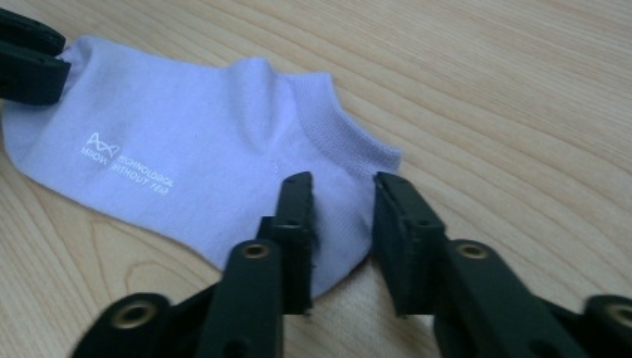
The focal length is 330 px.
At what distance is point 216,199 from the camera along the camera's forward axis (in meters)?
0.101

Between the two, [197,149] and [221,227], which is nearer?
[221,227]

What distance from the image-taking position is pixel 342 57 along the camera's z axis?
0.154m

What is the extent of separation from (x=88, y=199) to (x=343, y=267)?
0.094m

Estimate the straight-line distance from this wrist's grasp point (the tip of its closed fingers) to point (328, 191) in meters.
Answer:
0.016

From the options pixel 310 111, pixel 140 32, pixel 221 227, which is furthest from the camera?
pixel 140 32

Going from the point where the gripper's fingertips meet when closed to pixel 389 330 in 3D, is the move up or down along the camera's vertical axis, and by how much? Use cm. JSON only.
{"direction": "down", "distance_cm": 3.8}

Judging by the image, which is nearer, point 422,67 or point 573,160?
point 573,160

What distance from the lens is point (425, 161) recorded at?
0.121 meters

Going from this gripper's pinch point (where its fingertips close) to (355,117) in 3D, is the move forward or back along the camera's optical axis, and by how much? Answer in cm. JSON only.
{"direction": "forward", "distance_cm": 2.3}

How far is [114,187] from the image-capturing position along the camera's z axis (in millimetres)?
112

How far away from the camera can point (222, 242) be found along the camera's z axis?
9.4cm

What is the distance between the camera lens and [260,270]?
0.063m

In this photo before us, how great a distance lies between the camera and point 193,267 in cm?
10.3

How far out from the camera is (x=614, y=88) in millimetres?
127

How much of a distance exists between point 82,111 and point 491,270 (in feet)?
0.513

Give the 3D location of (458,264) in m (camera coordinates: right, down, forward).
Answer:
(0.028, 0.017, 0.063)

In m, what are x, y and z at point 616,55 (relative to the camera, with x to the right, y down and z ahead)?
(0.126, -0.051, 0.135)

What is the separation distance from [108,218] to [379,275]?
0.314 feet

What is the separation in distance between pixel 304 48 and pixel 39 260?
0.466 ft

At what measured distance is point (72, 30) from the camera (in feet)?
0.632

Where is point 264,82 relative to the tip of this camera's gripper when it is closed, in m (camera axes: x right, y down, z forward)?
(-0.029, -0.044, 0.015)

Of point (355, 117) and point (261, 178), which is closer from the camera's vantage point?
point (261, 178)

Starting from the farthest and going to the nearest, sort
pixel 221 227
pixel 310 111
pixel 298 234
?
pixel 310 111 > pixel 221 227 > pixel 298 234

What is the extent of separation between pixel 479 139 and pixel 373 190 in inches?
2.18

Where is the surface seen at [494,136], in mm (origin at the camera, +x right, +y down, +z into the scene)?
(68, -16, 123)

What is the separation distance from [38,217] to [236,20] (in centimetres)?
13.3
